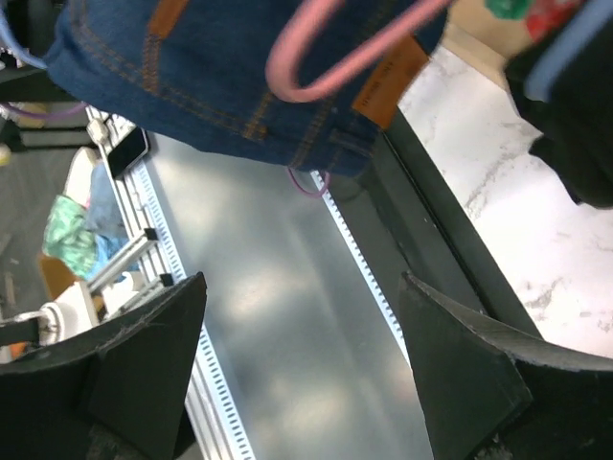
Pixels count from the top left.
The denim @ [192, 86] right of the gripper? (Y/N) N.
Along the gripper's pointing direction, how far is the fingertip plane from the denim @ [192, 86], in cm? Close to 11.7 centimeters.
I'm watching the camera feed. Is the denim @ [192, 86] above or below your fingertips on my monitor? In the photo, the denim @ [192, 86] is above the fingertips.
